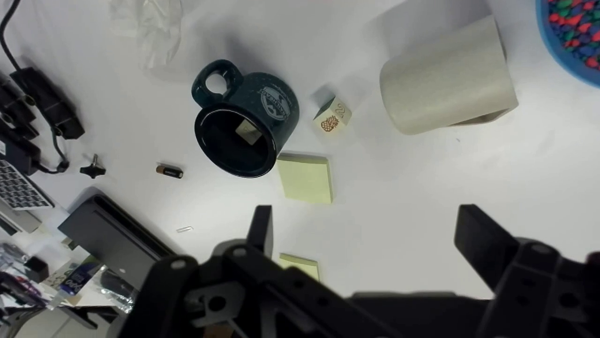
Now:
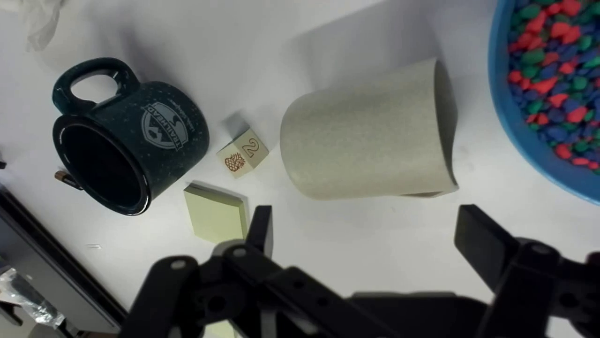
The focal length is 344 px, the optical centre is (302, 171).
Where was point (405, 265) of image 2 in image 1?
[470, 185]
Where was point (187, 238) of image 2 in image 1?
[275, 202]
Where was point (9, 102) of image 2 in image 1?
[114, 114]
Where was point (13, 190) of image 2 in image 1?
[109, 192]
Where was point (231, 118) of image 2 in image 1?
[319, 91]
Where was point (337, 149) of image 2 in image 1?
[430, 90]
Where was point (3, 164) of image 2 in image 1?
[102, 170]
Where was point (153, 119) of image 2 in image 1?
[268, 99]
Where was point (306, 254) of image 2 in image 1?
[383, 194]
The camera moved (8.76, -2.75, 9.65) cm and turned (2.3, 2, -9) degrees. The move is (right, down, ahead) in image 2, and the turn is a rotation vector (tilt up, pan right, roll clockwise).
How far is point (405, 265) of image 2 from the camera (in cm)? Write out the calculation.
Same point in image 1: (470, 185)
Lens distortion: small
Without the rotation = (470, 185) rotated by (-2.3, -2, 9) degrees = (451, 223)
Shift in x = 451 - 405 = 46 px
Pixels from centre = 451 - 302 = 149 px
Depth = (focal length × move right - pixels from centre × move ahead) / shift = (344 × 8.76 - 149 × 9.65) / 46 = (3013.44 - 1437.85) / 46 = 1575.59 / 46 = 34.3 cm
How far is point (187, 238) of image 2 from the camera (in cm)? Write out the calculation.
Same point in image 1: (275, 202)
Lens distortion: small
Without the rotation = (275, 202) rotated by (-2.3, -2, 9) degrees = (257, 210)
Shift in x = 257 - 187 = 70 px
Pixels from centre = 257 - 302 = -45 px
Depth = (focal length × move right - pixels from centre × move ahead) / shift = (344 × 8.76 - (-45) × 9.65) / 70 = (3013.44 - (-434.25)) / 70 = 3447.69 / 70 = 49.3 cm
